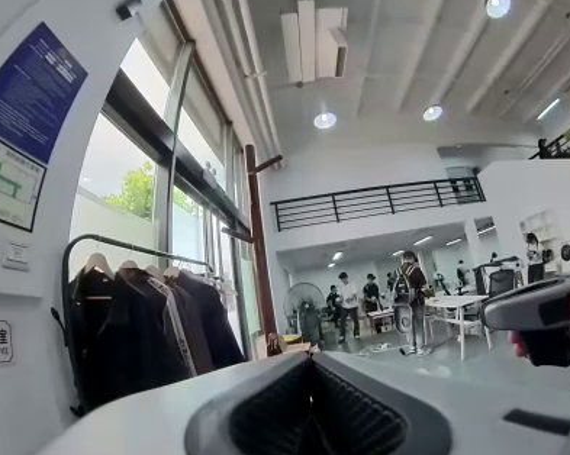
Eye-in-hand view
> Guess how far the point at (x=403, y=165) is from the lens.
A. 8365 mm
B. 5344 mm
B
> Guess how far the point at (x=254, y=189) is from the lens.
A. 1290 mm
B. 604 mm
B
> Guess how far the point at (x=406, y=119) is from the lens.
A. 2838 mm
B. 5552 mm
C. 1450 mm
B
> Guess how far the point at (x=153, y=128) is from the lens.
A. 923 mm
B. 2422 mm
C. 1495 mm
C
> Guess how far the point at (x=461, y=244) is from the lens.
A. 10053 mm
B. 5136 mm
B
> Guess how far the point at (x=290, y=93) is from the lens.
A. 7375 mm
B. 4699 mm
B
